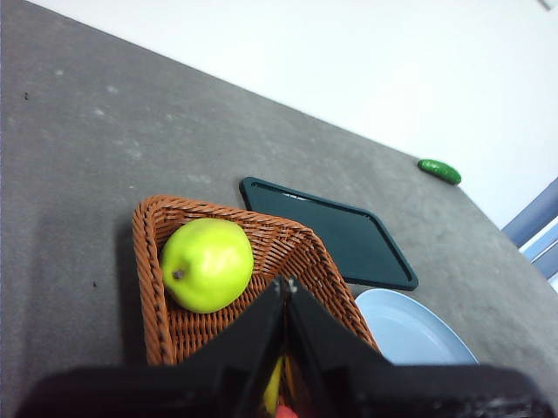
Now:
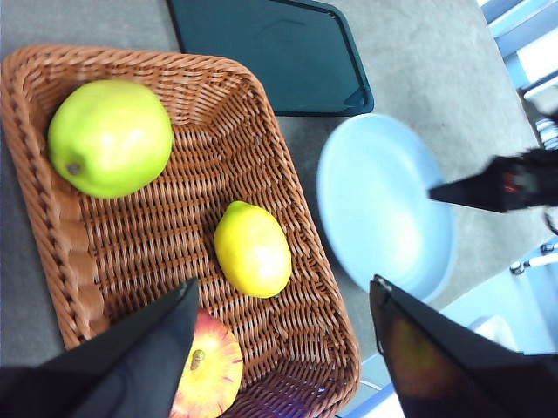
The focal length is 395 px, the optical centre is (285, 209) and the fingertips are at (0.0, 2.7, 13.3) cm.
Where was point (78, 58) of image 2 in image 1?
[189, 206]
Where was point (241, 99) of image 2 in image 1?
[305, 251]
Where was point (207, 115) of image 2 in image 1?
[275, 267]
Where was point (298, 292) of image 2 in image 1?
out of view
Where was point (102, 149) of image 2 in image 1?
[204, 258]
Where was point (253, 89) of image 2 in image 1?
[314, 242]
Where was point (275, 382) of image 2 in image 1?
out of view
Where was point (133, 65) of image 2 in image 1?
[226, 216]
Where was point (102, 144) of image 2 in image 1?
[204, 255]
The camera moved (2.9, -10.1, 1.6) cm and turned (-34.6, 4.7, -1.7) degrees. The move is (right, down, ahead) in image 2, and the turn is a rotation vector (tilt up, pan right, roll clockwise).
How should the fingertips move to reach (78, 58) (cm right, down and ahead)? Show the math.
Match in image 1: (189, 206)
Lens distortion: small
Without the rotation = (189, 206) rotated by (34.6, -4.7, 1.7) degrees = (131, -77)
Disparity in y = -77 - 58 = -135 px
Pixels from centre = -77 - 209 = -286 px
Depth = (focal length * move down - pixels from centre * move ahead) / disparity = (395 * (-10.1) - (-286) * 1.6) / (-135) = (-3989.5 - (-457.6)) / (-135) = -3531.9 / (-135) = 26.2 cm
Right of the camera = (x - centre x) * depth / focal length = (78 - 285) * 26.2 / 395 = -13.7 cm
Down from the camera = (y - centre y) * depth / focal length = (58 - 209) * 26.2 / 395 = -10.0 cm
Offset = (right, down, depth) - fingertips = (-13.7, -10.0, 26.2) - (0.0, 2.7, 13.3) = (-13.7, -12.7, 12.9) cm
Between the fingers? no
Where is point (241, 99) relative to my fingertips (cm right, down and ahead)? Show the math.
Match in image 1: (305, 251)
Lens distortion: small
Without the rotation = (305, 251) rotated by (34.6, -4.7, 1.7) degrees = (275, -6)
Disparity in y = -6 - 99 = -105 px
Pixels from centre = -6 - 209 = -215 px
Depth = (focal length * move down - pixels from centre * move ahead) / disparity = (395 * (-10.1) - (-215) * 1.6) / (-105) = (-3989.5 - (-344)) / (-105) = -3645.5 / (-105) = 34.7 cm
Right of the camera = (x - centre x) * depth / focal length = (241 - 285) * 34.7 / 395 = -3.9 cm
Down from the camera = (y - centre y) * depth / focal length = (99 - 209) * 34.7 / 395 = -9.7 cm
Offset = (right, down, depth) - fingertips = (-3.9, -9.7, 34.7) - (0.0, 2.7, 13.3) = (-3.9, -12.4, 21.4) cm
Between the fingers? no
